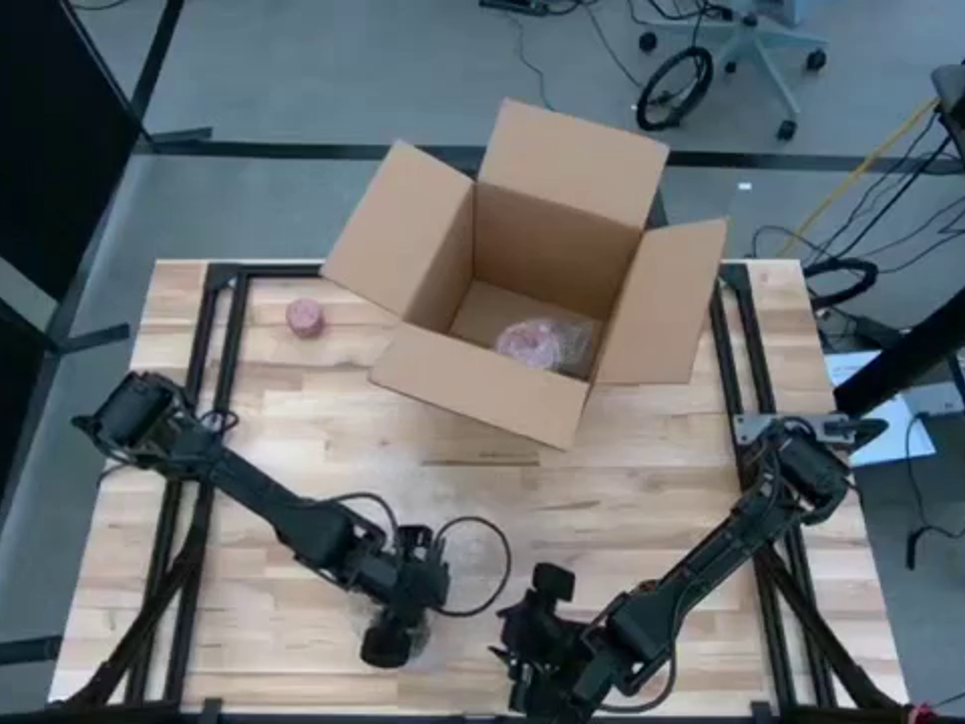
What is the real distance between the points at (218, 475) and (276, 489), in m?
0.07
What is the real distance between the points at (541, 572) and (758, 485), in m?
0.31
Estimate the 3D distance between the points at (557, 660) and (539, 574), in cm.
11.1
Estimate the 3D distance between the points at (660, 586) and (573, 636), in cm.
14.4
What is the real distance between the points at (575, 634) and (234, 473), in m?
0.44
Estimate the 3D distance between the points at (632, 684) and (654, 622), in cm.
7.4
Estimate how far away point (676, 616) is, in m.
0.67
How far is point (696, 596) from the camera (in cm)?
66.4
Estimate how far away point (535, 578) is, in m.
0.84
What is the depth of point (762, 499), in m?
0.64
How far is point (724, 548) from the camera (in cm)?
64.9
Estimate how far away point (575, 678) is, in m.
0.69
